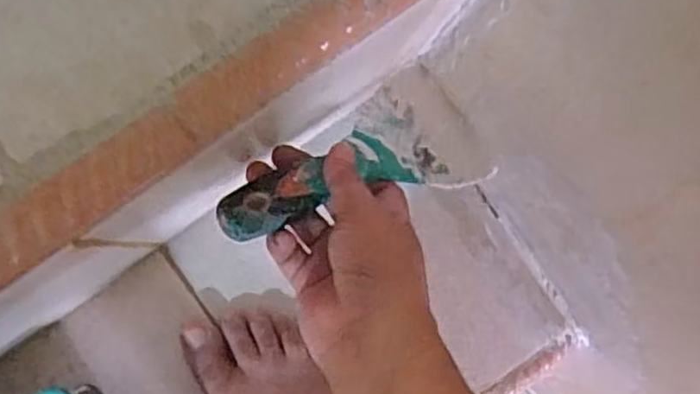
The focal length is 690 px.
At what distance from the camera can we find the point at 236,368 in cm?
48.5

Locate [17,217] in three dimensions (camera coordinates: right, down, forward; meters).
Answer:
(-0.125, 0.008, 0.262)

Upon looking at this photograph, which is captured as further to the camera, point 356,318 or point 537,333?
point 537,333

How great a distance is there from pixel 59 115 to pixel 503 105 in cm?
27.3

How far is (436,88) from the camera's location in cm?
50.6

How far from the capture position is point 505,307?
53.6cm

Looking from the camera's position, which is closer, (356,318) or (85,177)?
(85,177)

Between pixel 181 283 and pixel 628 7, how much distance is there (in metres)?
0.36

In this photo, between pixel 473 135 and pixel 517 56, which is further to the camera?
pixel 473 135

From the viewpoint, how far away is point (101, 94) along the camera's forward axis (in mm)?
271

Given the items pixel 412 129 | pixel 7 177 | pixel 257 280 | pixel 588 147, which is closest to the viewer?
pixel 7 177

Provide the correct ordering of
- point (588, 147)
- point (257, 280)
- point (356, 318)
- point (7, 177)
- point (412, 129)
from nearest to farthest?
point (7, 177) → point (356, 318) → point (588, 147) → point (412, 129) → point (257, 280)

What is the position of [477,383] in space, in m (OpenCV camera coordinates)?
(0.098, 0.142, 0.522)

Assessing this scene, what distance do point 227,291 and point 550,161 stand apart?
0.818ft

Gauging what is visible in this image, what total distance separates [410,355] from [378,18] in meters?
0.16

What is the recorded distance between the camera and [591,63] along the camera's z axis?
33.2 cm

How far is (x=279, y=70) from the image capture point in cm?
28.8

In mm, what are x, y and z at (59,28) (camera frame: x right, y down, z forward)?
(-112, -65, 272)

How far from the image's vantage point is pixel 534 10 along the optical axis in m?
0.35

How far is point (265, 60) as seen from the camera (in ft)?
0.93

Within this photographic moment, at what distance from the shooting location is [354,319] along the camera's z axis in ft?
1.12

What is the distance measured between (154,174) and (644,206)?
25.0cm

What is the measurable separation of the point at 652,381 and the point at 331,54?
358mm
